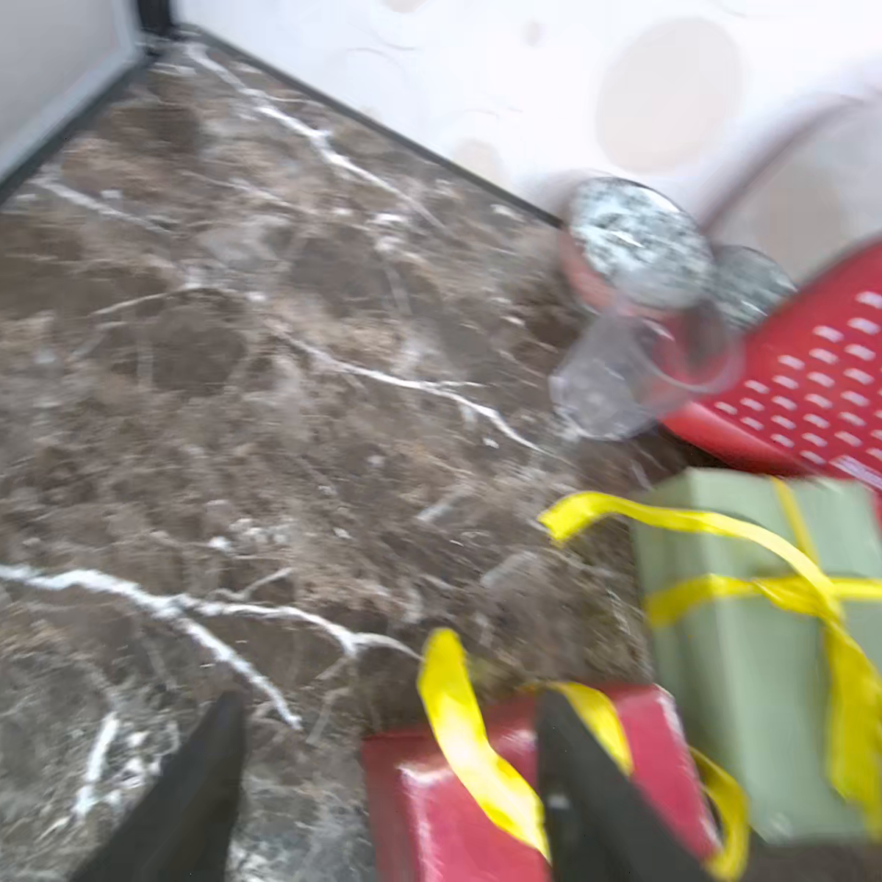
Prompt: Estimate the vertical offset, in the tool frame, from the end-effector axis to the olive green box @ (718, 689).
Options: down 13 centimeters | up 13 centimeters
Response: down 13 centimeters

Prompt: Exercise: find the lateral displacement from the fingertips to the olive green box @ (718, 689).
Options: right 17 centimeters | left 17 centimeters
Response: right 17 centimeters

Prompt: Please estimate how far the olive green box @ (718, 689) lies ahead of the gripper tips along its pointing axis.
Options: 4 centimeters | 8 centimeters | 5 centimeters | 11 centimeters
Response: 11 centimeters

